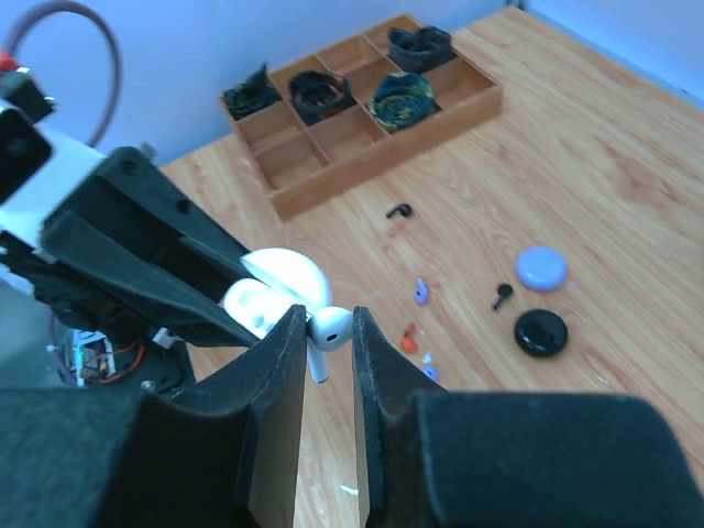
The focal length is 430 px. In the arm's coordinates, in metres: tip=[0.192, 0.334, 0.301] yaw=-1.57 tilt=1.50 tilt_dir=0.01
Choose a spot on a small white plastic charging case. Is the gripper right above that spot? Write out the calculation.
Small white plastic charging case: at (292, 279)
Spot straight below the gripper: (330, 317)
Error right in the image: about -0.020 m
Error up in the image: about 0.028 m
Image right, in the arm's axes = (cos(yaw), sin(yaw)) = (cos(-1.57), sin(-1.57)) = (0.001, -1.000)
Image up, in the arm's axes = (-sin(yaw), cos(yaw)) = (1.000, 0.001)
Move = error right * image right + error up * image up = -0.020 * (0.001, -1.000) + 0.028 * (1.000, 0.001) = (0.028, 0.020) m
Target = tip + move = (0.192, 0.334) + (0.028, 0.020) = (0.220, 0.354) m
Distance to move = sqrt(0.028^2 + 0.020^2) = 0.034 m
Lined up (within 0.02 m)? 0.034 >= 0.02, so no
